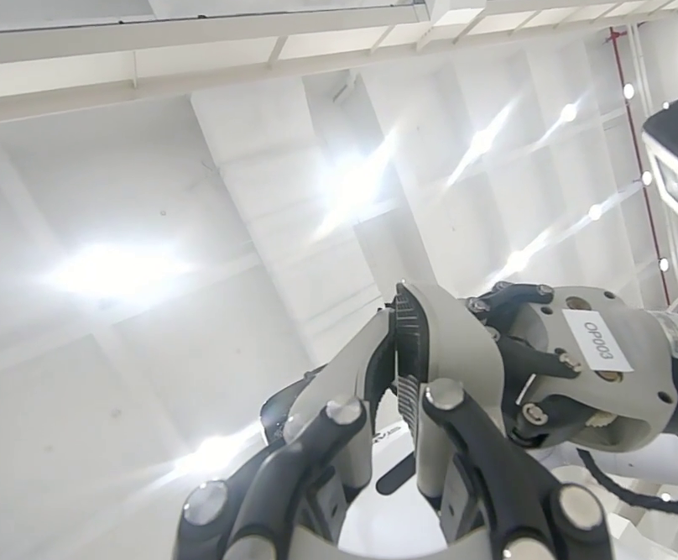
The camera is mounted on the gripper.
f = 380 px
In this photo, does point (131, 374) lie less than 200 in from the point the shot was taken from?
Yes.
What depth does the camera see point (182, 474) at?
Approximately 2378 mm.
